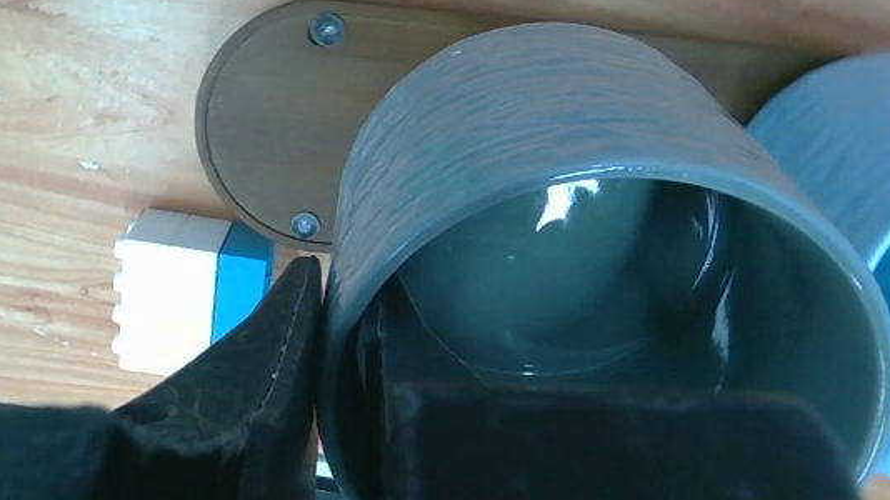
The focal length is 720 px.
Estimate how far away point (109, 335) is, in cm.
34.1
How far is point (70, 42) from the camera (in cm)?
28.8
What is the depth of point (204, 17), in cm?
28.4
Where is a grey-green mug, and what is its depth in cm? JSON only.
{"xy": [605, 247], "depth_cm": 16.3}
